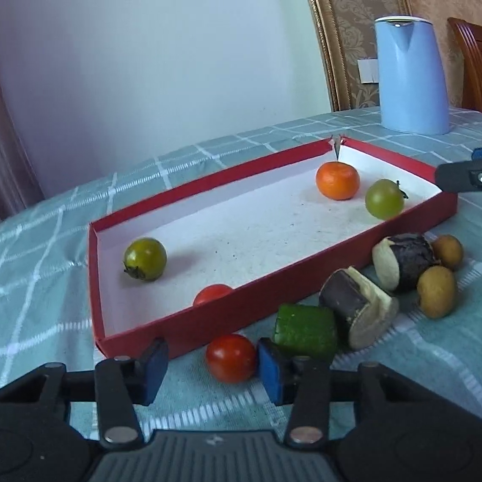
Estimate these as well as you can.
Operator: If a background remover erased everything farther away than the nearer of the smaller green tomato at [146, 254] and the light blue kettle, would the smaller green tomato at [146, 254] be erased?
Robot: No
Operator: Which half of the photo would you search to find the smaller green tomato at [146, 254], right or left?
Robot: Left
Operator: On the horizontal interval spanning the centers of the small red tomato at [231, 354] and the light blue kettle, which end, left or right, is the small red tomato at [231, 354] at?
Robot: Left
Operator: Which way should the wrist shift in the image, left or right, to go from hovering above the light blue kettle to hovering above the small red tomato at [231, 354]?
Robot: Left
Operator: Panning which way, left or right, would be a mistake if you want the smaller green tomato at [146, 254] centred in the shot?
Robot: Right
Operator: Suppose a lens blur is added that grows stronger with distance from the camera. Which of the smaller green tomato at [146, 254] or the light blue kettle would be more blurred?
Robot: The light blue kettle
